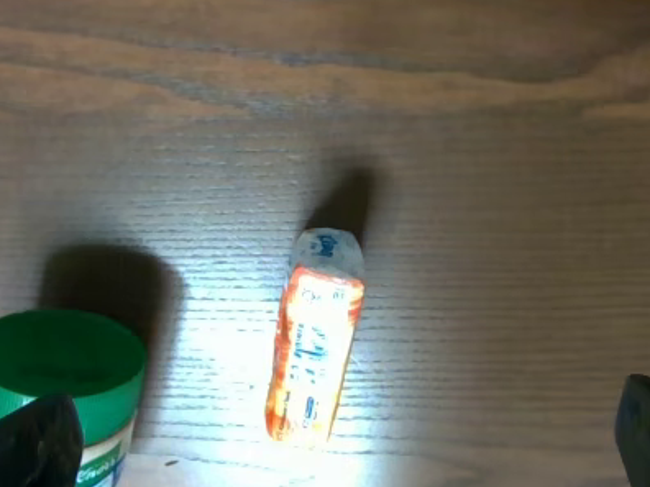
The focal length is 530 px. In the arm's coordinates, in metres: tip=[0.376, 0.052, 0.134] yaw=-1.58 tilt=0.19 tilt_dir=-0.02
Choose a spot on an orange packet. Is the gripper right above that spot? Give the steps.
Orange packet: pixel (320, 304)
Spot straight below the gripper: (337, 270)
Error right in the picture ≈ -0.005 m
Error up in the picture ≈ -0.011 m
Picture right, in the arm's axes = (cos(yaw), sin(yaw)) = (cos(-1.58), sin(-1.58)) = (-0.009, -1.000)
Picture up, in the arm's axes = (-sin(yaw), cos(yaw)) = (1.000, -0.009)
Move = error right × picture right + error up × picture up = -0.005 × (-0.009, -1.000) + (-0.011) × (1.000, -0.009) = (-0.011, 0.005) m
Goal = tip + move = (0.376, 0.052) + (-0.011, 0.005) = (0.365, 0.057) m
Distance to move = √((-0.011)² + 0.005²) = 0.012 m
Lined up (within 0.02 m)? 0.012 < 0.02, so yes
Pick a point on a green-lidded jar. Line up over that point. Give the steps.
Green-lidded jar: pixel (48, 351)
Spot straight below the gripper: (337, 270)
Error right in the picture ≈ -0.115 m
Error up in the picture ≈ -0.040 m
Picture right, in the arm's axes = (cos(yaw), sin(yaw)) = (cos(-1.58), sin(-1.58)) = (-0.009, -1.000)
Picture up, in the arm's axes = (-sin(yaw), cos(yaw)) = (1.000, -0.009)
Move = error right × picture right + error up × picture up = -0.115 × (-0.009, -1.000) + (-0.040) × (1.000, -0.009) = (-0.039, 0.115) m
Goal = tip + move = (0.376, 0.052) + (-0.039, 0.115) = (0.337, 0.167) m
Distance to move = √((-0.039)² + 0.115²) = 0.121 m
Lined up before the move (within 0.02 m)? 0.121 ≥ 0.02, so no
